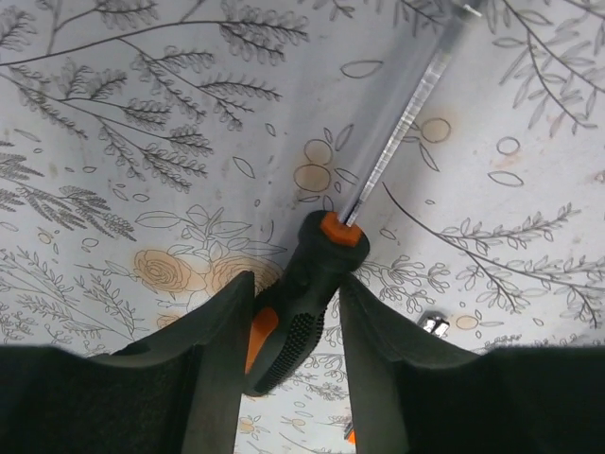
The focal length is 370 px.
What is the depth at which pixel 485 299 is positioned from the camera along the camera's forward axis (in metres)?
0.147

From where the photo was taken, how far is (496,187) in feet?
0.388

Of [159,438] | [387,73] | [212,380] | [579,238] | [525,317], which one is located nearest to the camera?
[159,438]

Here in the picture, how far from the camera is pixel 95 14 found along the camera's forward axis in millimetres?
106

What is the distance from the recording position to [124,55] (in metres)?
0.112

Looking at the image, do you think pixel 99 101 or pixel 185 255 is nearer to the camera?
pixel 99 101

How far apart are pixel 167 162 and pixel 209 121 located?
0.024 m

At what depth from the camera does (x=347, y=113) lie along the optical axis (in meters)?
0.112

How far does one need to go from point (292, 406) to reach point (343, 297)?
12.9cm

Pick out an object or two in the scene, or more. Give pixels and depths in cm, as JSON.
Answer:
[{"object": "black-and-orange rubber-handled screwdriver", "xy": [326, 248], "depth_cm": 11.7}]

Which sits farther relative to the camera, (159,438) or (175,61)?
(175,61)

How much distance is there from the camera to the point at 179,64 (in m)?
0.111

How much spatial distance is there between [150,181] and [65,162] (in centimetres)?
3.4

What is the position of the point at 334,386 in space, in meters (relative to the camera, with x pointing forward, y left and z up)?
(0.203, -0.016, -0.086)

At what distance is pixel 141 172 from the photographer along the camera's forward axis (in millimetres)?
137

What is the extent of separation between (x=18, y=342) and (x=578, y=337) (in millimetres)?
308

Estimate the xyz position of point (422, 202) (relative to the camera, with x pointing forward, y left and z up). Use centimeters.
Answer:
(12.6, -4.0, 1.0)

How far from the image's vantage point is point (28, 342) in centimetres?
22.9
